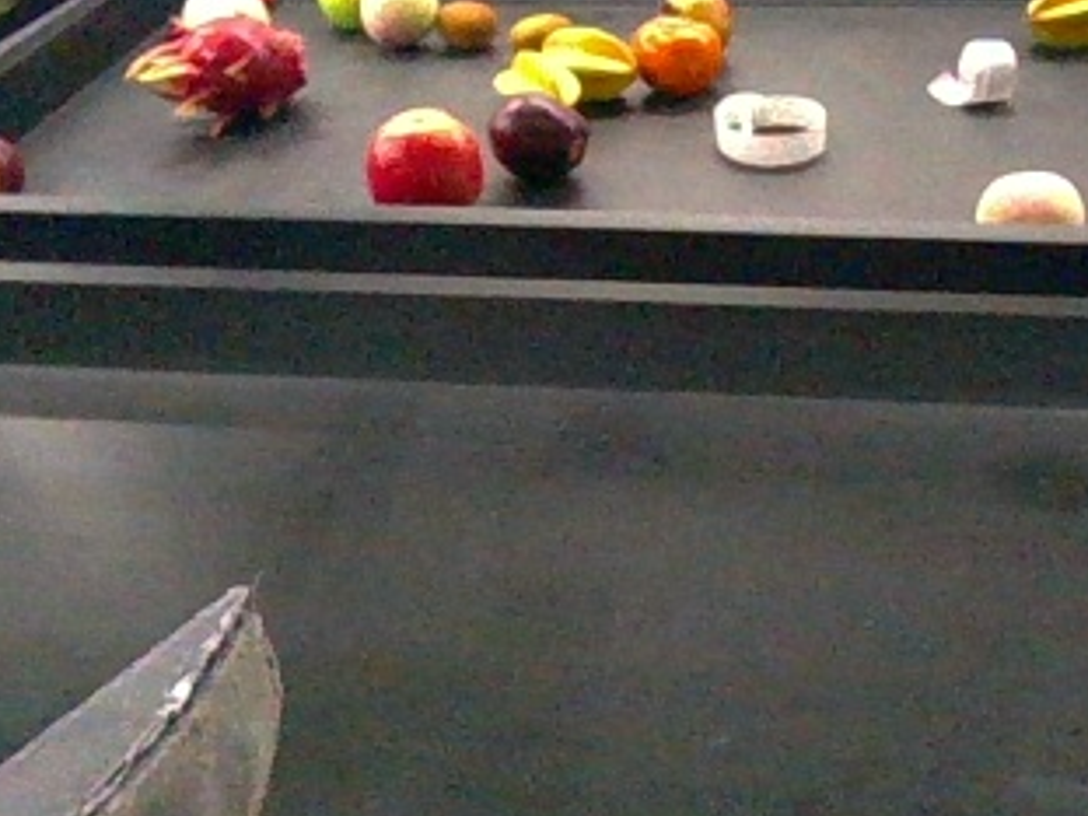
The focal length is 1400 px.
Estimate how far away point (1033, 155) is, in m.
1.196
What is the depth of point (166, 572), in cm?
77.7
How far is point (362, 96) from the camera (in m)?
1.353
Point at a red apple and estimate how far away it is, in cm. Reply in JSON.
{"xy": [428, 162], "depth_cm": 109.9}
